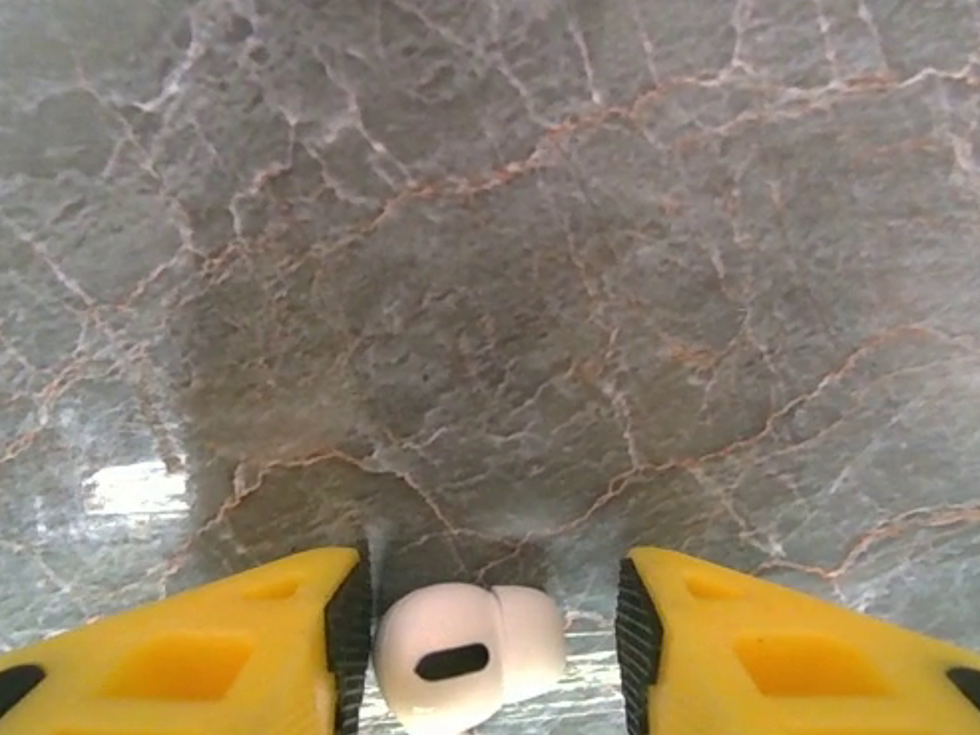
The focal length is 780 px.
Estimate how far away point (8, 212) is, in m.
0.07
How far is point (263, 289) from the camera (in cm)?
7.9
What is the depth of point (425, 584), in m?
0.09
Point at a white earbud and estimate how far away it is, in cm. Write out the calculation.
Pixel: (465, 650)
Edges: (377, 679), (556, 679)
Apparent size = 556 − 377 = 179 px
Physical size ≈ 2.1 cm
Distance from the camera = focal length × physical size ÷ apparent size = 780 × 2.1 ÷ 179 = 9.2 cm
